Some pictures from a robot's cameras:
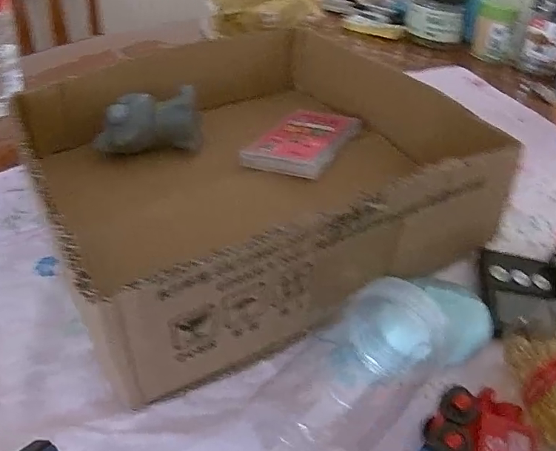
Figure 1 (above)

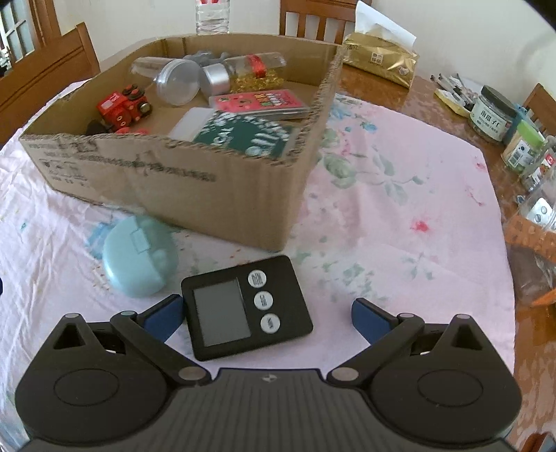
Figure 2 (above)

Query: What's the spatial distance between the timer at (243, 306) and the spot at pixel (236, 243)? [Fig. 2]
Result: 4.7 centimeters
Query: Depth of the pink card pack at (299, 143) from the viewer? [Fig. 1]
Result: 37.2 centimeters
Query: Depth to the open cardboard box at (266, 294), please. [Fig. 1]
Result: 23.8 centimeters
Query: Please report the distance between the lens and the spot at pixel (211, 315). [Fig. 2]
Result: 13.4 centimeters
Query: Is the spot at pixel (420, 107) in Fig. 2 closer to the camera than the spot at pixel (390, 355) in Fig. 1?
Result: no
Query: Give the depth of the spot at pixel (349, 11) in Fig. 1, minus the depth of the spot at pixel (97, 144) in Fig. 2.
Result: 60.0 centimeters
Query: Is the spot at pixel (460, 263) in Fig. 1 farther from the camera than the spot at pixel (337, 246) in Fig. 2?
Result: yes
